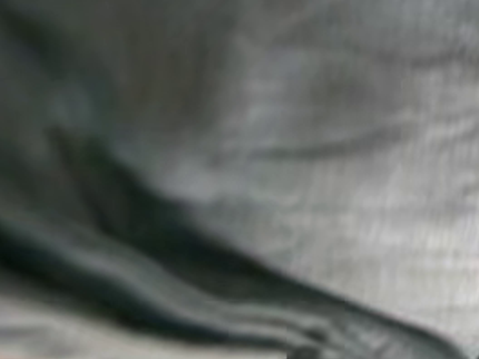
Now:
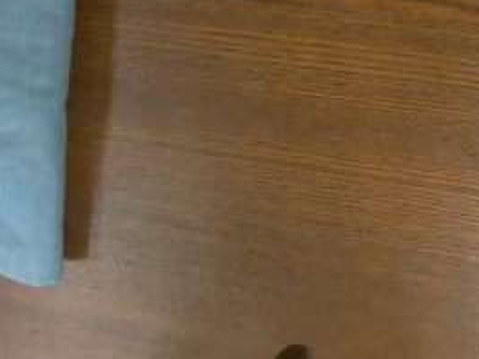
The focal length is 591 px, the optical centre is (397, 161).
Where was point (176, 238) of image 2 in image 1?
out of view
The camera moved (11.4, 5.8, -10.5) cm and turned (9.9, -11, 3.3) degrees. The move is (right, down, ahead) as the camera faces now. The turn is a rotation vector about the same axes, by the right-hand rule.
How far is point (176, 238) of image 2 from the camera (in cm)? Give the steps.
Same point in image 1: out of view, so can't triangulate
Depth ≈ 27.9 cm
